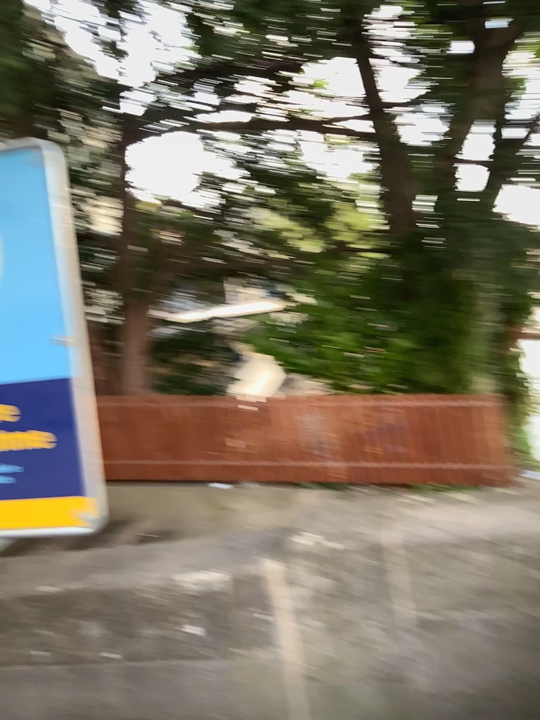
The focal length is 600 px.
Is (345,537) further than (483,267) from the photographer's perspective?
No

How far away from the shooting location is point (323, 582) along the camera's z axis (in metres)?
2.21

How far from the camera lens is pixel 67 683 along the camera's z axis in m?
2.55

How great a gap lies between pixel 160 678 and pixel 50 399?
50.4 inches

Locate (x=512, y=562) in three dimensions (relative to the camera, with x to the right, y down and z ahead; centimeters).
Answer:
(80, 68, 200)

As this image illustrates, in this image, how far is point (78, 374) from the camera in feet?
6.25

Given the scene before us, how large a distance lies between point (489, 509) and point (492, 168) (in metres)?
3.06

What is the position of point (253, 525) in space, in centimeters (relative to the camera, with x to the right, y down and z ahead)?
(-8, 72, 259)

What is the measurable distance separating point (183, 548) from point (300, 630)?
63 cm

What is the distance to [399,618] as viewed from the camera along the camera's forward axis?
2133mm

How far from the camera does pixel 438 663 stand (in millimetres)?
2105

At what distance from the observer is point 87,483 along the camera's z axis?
1946 mm

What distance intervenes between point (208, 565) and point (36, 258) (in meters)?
1.32

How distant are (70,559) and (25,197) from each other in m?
1.63

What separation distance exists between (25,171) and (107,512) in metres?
1.13

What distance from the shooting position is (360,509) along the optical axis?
2.36 meters

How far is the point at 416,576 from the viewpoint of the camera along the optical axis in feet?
6.89

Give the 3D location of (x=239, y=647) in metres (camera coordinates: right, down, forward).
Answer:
(-0.12, 1.12, 2.32)

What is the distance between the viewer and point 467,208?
392cm
